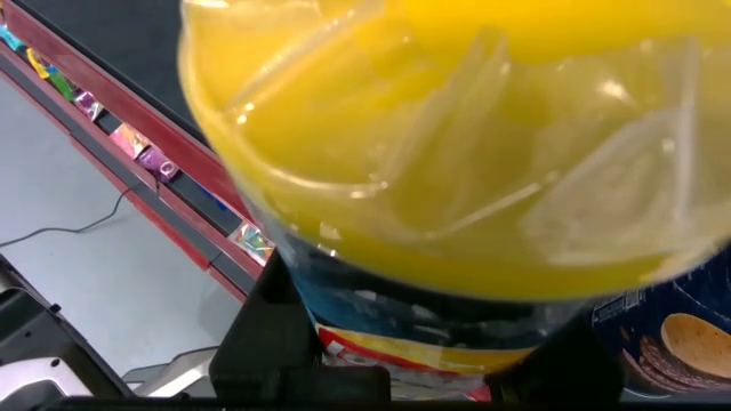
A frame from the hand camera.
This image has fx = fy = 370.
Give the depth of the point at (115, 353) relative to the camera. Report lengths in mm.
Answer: It's about 1159 mm away.
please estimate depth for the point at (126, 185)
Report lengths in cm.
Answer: Estimated at 134.4 cm.
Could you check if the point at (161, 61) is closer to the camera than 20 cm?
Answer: Nope.
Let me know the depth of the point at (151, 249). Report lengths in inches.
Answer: 50.7 in from the camera.
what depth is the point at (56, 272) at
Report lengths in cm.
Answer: The point at (56, 272) sits about 128.3 cm away.
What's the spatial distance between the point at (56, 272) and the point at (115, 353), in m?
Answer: They're about 0.384 m apart.
